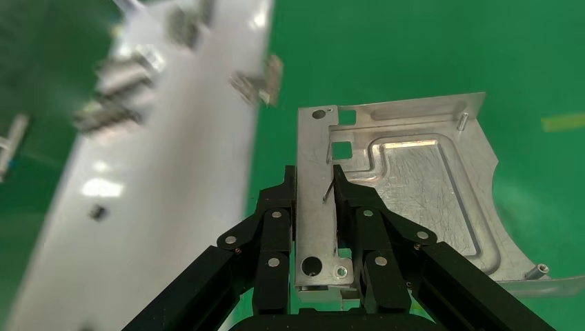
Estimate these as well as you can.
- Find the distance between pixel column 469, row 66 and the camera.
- From where the picture was taken, pixel column 469, row 66 is about 0.315 metres away.
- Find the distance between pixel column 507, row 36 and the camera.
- From where the picture was taken, pixel column 507, row 36 is about 0.318 metres away.
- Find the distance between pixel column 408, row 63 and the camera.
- From where the picture was taken, pixel column 408, row 63 is about 0.334 metres away.
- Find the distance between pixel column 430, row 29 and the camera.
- From where the picture was taken, pixel column 430, row 29 is about 0.343 metres away.
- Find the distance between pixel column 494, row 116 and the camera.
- From where the picture was taken, pixel column 494, row 116 is about 0.291 metres away.
